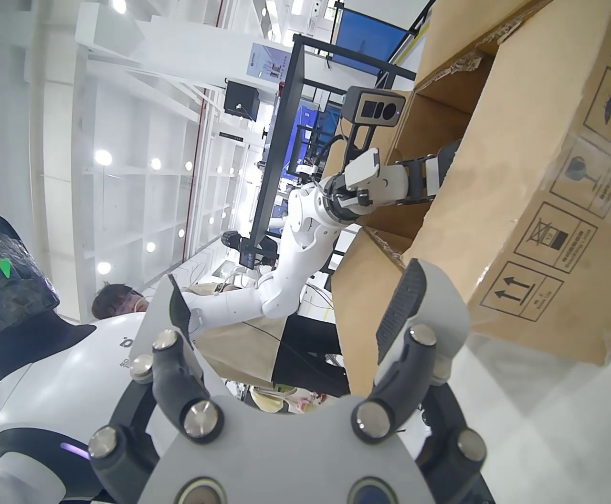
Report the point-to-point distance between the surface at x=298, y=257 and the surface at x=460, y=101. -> 36.9 centimetres
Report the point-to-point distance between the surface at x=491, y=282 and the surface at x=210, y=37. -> 439.2 centimetres
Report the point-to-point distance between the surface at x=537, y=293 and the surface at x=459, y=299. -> 11.8 centimetres
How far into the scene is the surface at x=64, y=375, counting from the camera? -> 31.3 centimetres
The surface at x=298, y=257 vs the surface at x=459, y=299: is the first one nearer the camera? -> no
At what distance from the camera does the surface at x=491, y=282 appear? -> 14.3 centimetres
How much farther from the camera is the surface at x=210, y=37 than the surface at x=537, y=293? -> 281.2 centimetres
